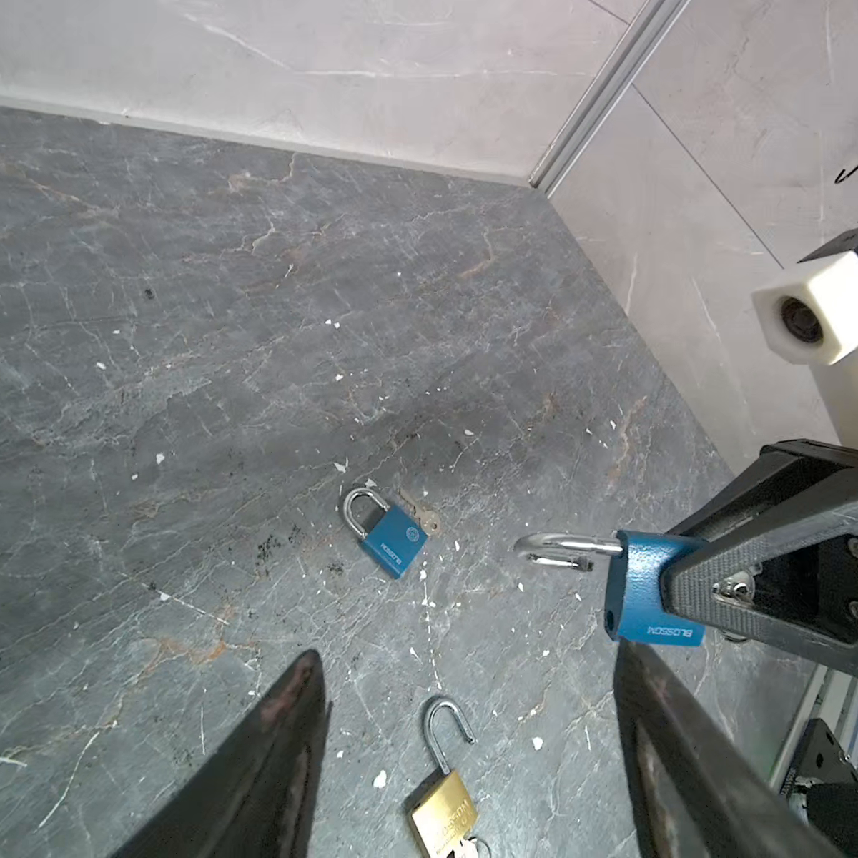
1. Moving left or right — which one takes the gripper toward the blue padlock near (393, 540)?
left
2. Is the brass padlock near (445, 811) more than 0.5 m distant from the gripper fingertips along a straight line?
No.
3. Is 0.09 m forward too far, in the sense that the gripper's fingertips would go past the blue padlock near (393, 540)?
No.
